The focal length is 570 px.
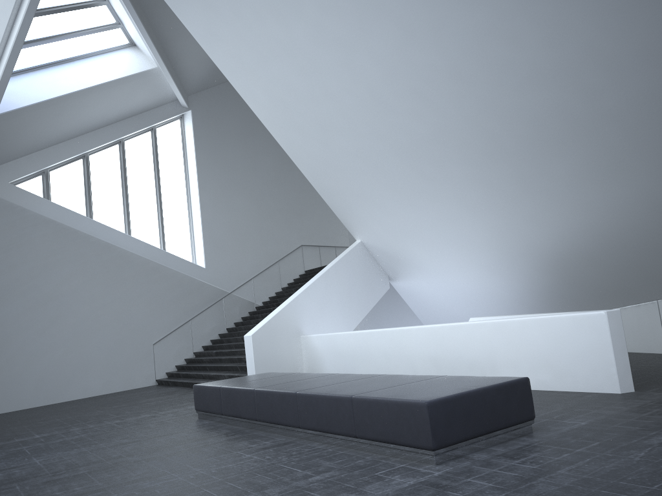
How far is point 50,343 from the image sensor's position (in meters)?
15.8

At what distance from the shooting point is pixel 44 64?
15488mm

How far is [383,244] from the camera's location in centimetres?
1696

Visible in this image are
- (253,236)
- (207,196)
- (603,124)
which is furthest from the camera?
(253,236)

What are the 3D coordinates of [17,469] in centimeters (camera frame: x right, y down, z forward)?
(-392, 277, 717)

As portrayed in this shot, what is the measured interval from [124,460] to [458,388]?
411 cm

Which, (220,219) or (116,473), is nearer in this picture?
(116,473)

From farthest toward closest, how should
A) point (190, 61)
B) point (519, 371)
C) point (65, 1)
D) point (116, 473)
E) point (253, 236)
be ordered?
point (253, 236) → point (190, 61) → point (65, 1) → point (519, 371) → point (116, 473)

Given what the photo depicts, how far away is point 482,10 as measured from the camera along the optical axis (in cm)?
778

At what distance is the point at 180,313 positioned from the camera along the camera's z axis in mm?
19183

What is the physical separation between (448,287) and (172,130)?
1148cm

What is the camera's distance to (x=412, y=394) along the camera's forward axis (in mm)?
5659

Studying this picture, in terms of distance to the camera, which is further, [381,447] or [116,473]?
[116,473]

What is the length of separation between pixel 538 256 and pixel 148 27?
1177 centimetres

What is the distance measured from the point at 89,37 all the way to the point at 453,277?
483 inches

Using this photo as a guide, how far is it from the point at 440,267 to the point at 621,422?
398 inches

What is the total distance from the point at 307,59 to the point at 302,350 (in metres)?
6.90

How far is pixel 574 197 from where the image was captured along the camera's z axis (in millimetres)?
10013

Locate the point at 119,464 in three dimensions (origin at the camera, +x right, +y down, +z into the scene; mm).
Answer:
(-2476, 2544, 6725)

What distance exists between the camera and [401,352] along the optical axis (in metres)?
11.1

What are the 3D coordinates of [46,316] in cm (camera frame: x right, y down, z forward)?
(-786, 190, 1582)

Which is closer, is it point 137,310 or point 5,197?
point 5,197

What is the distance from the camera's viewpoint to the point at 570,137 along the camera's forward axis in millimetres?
8842
